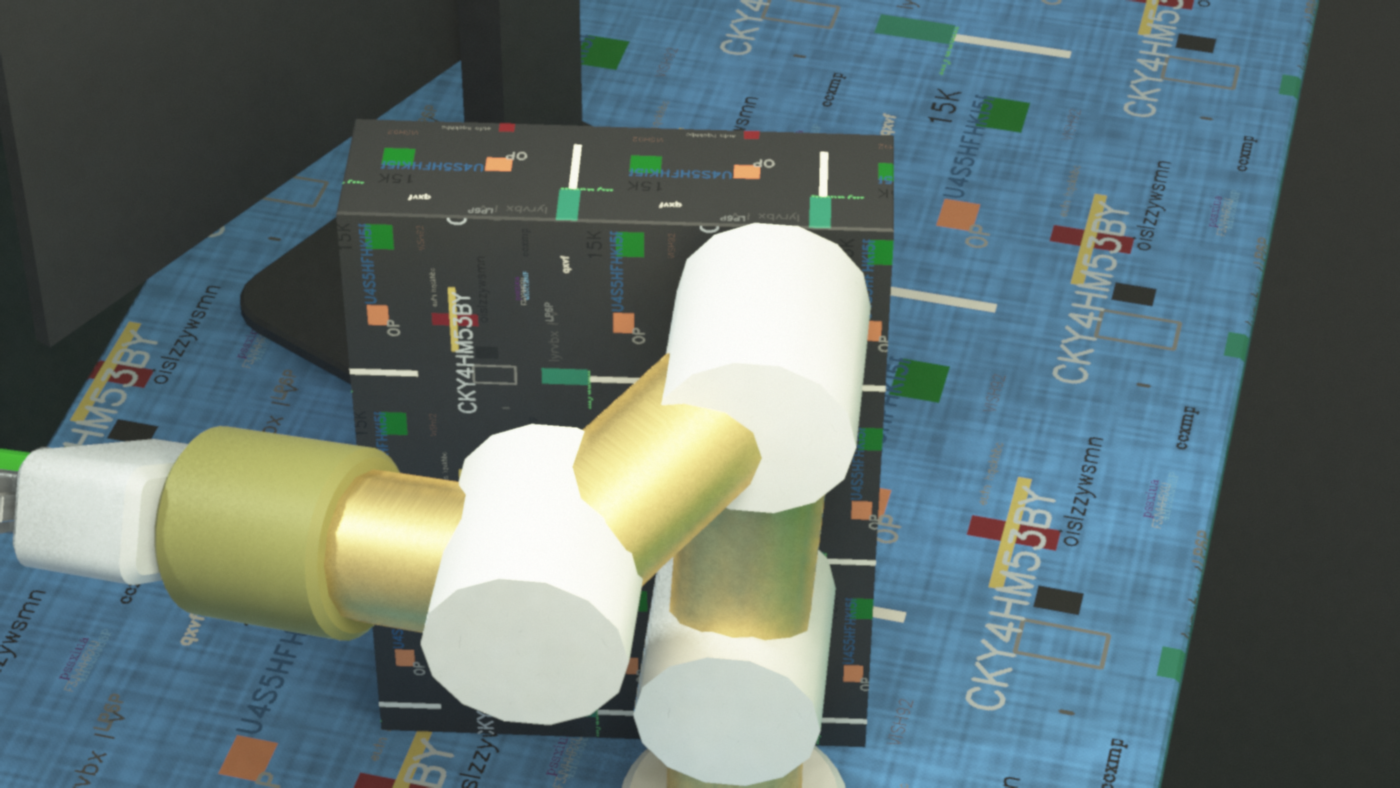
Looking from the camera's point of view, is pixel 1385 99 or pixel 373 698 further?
pixel 1385 99

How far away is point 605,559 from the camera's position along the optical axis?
1094mm

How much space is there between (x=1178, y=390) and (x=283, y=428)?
0.418 meters

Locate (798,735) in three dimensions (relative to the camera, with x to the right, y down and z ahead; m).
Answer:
(0.037, 0.127, 1.223)

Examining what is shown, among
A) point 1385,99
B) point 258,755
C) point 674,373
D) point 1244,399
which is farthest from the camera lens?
point 1385,99

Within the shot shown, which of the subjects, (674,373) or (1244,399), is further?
(1244,399)

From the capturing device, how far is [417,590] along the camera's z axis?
1115 millimetres

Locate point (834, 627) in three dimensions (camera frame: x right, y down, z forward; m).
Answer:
(0.054, 0.094, 1.326)

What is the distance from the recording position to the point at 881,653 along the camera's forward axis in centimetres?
141.4

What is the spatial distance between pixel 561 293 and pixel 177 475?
0.161 meters

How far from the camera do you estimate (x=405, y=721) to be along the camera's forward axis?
1.375 metres

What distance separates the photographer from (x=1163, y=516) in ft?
4.853

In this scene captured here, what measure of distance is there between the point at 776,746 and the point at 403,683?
0.200 m

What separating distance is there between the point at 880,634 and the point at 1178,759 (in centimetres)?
119.9

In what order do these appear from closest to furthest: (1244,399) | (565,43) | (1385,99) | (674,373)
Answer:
(674,373) < (565,43) < (1244,399) < (1385,99)

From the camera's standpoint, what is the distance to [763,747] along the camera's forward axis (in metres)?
1.230

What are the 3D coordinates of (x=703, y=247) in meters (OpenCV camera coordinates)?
(0.001, -0.052, 1.169)

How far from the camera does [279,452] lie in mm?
1147

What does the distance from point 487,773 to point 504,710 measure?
25.4 cm

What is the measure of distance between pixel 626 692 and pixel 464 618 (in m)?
0.279

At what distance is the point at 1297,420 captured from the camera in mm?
2868

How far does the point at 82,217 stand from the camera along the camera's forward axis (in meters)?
1.327

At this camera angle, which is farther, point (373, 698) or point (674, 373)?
point (373, 698)
